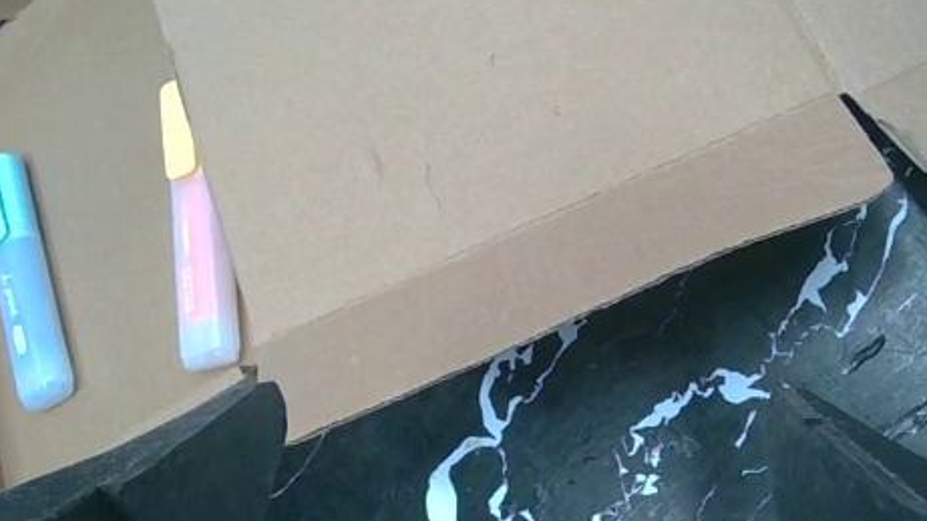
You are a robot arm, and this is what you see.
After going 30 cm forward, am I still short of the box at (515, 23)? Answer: no
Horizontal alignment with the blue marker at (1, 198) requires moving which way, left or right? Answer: Pretty sure it's left.
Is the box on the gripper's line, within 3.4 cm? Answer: yes
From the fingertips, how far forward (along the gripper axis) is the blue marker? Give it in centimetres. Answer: I'd say 19.4 cm.
